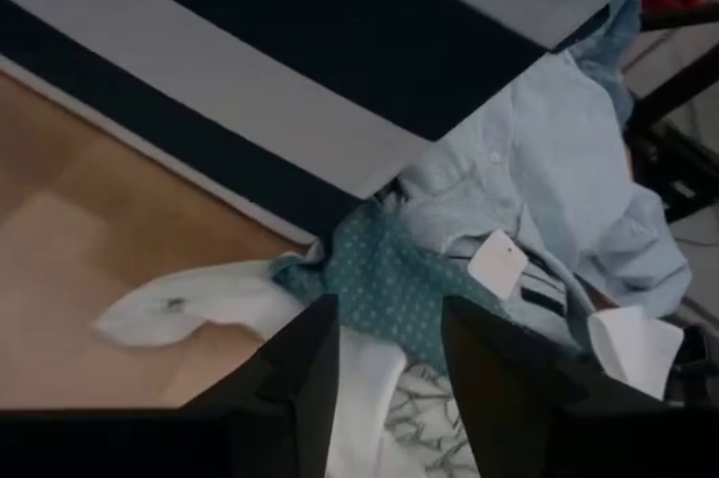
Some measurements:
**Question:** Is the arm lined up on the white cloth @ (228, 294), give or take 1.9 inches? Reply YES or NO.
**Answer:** NO

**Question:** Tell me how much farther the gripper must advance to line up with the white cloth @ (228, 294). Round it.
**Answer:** around 6 inches

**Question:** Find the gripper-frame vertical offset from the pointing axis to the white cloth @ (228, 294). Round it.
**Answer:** down 3 inches

